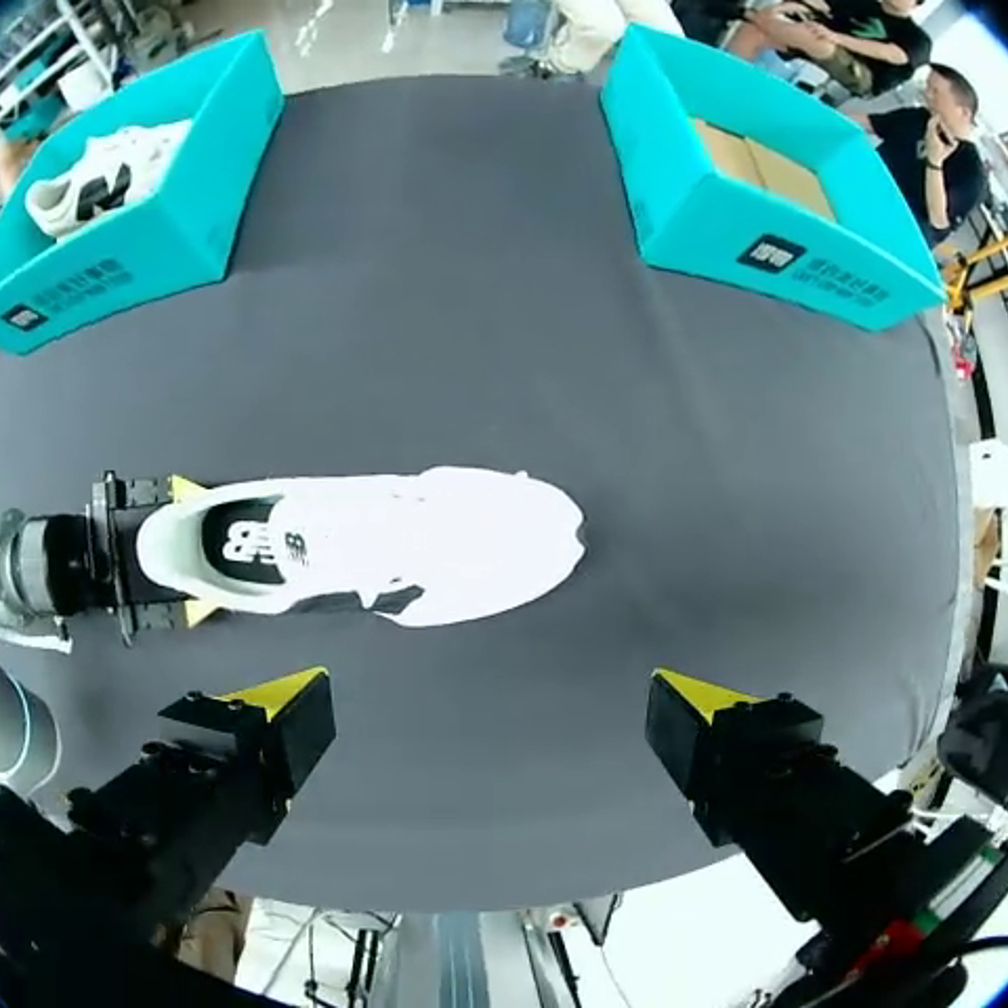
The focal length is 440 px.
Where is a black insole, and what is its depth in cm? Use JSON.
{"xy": [234, 523], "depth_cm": 27.2}
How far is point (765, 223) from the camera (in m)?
0.250
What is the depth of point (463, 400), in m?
0.332
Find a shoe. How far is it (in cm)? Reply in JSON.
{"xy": [439, 547], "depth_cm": 25.6}
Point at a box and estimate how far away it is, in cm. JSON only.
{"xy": [799, 219], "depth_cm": 23.0}
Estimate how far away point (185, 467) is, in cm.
31.1
